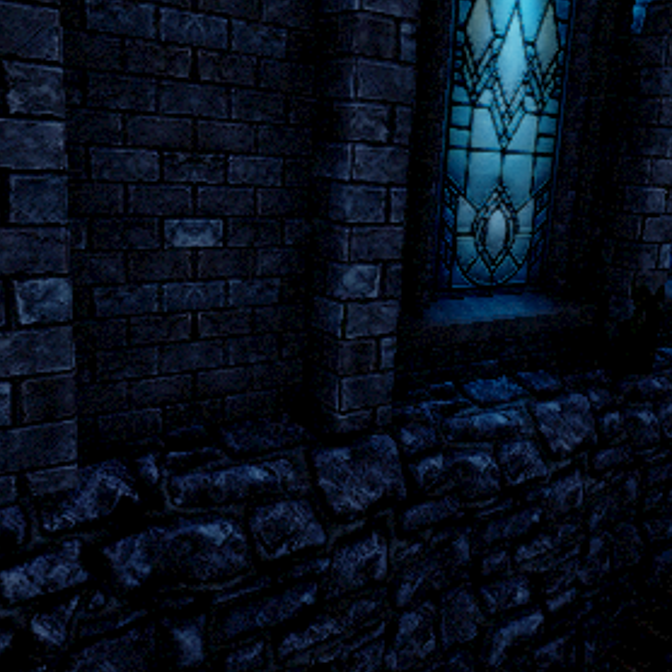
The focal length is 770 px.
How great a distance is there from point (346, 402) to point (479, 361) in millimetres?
1616

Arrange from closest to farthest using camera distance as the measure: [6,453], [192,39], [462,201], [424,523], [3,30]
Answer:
[3,30], [6,453], [192,39], [424,523], [462,201]

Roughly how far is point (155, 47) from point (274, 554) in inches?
117

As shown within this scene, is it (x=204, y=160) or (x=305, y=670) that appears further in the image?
(x=305, y=670)

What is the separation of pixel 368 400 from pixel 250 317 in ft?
3.06

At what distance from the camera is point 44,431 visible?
4.11 m

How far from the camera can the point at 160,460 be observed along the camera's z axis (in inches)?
189

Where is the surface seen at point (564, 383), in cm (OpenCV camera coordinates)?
(202, 42, 657)

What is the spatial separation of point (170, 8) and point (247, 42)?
1.51 feet

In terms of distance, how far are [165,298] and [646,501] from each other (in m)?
4.73

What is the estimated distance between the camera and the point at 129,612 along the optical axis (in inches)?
176

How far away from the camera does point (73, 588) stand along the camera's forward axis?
4.33m

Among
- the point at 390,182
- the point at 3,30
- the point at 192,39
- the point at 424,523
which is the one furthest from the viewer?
the point at 424,523

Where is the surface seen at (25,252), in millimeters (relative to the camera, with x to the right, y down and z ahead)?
(-1410, -386, 3868)

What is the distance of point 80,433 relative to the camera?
4.66 meters

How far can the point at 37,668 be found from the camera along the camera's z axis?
4.24 meters

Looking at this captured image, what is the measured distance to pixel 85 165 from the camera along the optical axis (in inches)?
170

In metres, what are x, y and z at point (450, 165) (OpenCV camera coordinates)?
(0.87, -1.26, 5.68)

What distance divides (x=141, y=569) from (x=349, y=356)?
171cm

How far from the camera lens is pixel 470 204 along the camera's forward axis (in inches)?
231

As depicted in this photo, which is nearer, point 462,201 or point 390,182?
point 390,182

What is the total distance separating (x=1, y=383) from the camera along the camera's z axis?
395 cm

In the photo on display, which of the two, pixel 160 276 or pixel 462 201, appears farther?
pixel 462 201
